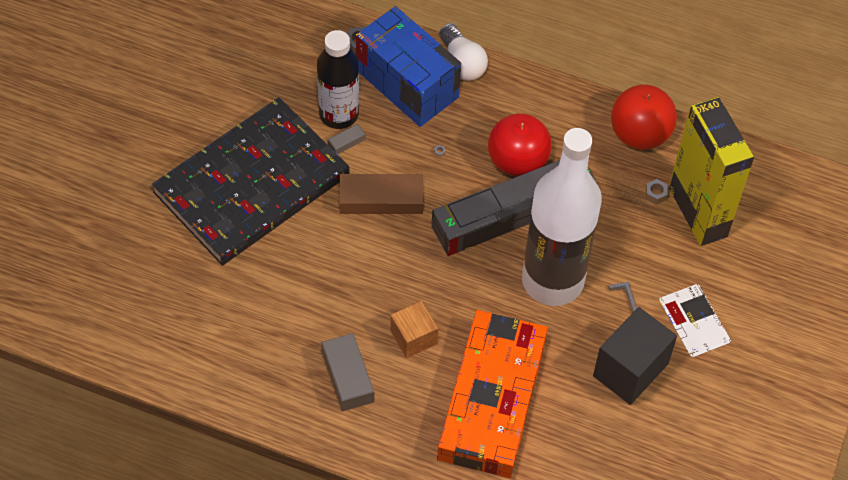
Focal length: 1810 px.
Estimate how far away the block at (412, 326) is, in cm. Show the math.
Actual size: about 5.3 cm
Opposite edges: (404, 309), (423, 350)
Apparent size = sqrt((423 - 404)^2 + (350 - 309)^2) = 45 px
Depth = focal length * actual size / apparent size = 1810 * 5.3 / 45 = 213.2 cm
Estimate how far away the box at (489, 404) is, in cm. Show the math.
Actual size: about 18.7 cm
Opposite edges: (473, 468), (511, 318)
Apparent size = sqrt((511 - 473)^2 + (468 - 318)^2) = 155 px
Depth = focal length * actual size / apparent size = 1810 * 18.7 / 155 = 218.4 cm
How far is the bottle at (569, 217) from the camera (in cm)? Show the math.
Actual size: about 7.4 cm
Opposite edges: (531, 210), (596, 223)
Apparent size = sqrt((596 - 531)^2 + (223 - 210)^2) = 66 px
Depth = focal length * actual size / apparent size = 1810 * 7.4 / 66 = 202.9 cm
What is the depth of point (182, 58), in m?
2.343
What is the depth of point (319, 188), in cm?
222.6
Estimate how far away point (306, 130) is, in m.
2.267
